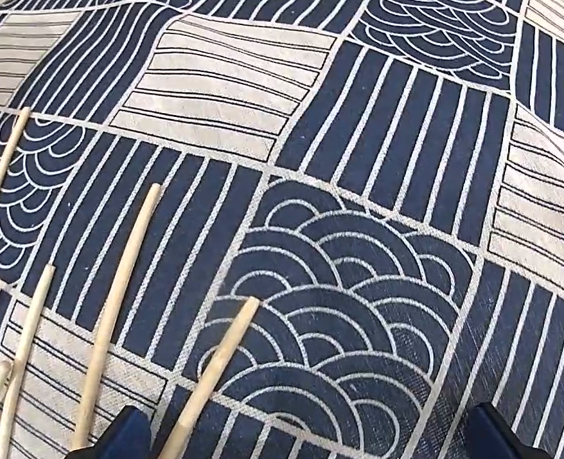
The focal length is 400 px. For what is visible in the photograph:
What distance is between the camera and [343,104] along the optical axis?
0.142m

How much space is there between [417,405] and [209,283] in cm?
7.4

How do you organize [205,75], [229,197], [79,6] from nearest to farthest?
[229,197] → [205,75] → [79,6]

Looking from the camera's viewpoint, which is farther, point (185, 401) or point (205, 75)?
point (205, 75)

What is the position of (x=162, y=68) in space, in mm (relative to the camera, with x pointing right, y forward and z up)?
(-52, 157, 71)

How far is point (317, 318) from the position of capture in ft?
0.379

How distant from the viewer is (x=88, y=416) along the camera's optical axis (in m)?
0.108

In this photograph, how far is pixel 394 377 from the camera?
108 millimetres

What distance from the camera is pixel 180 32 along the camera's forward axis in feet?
0.538

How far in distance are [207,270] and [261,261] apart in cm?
1.7

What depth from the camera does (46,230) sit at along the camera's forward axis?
135 mm

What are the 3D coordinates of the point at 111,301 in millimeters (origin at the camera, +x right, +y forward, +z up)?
(-56, 120, -22)

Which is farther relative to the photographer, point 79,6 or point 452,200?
point 79,6

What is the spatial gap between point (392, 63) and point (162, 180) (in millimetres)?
101

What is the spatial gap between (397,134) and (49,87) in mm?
161

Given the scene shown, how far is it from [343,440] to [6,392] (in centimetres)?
12.4

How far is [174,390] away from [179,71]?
125 millimetres

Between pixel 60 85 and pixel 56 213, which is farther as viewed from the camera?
pixel 60 85

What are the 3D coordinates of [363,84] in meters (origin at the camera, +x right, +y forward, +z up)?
(0.031, 0.145, 0.058)

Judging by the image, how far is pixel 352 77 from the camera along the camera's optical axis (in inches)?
5.79

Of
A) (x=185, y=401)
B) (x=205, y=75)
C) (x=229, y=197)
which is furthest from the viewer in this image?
(x=205, y=75)

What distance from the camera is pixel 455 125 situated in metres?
0.137

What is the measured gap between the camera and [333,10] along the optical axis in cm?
16.3
